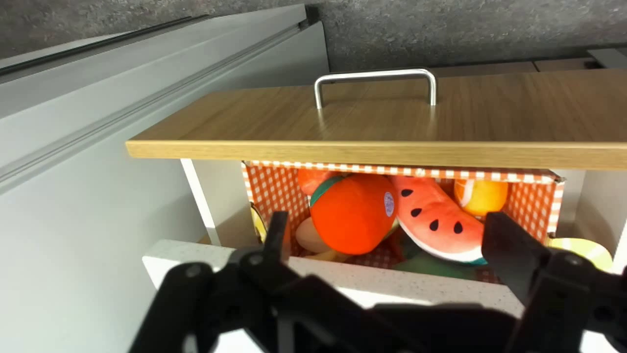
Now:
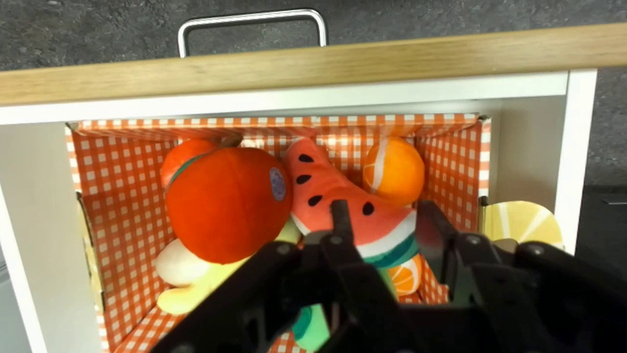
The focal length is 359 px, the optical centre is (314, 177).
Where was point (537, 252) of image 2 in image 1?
on the gripper
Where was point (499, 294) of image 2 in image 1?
on the gripper
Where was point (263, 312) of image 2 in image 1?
on the gripper
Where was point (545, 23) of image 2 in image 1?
out of view
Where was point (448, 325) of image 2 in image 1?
on the gripper
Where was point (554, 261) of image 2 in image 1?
on the gripper
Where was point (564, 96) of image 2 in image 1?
out of view
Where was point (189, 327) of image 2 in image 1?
on the gripper
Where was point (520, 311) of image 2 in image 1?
on the gripper
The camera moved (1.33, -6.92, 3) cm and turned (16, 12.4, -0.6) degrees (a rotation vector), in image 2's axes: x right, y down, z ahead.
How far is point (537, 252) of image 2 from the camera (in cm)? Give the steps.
In image 1: it moves with the camera, so can't triangulate
Depth ≈ 11.7 cm
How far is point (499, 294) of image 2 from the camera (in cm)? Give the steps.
In image 1: it moves with the camera, so can't triangulate
Depth ≈ 9.1 cm
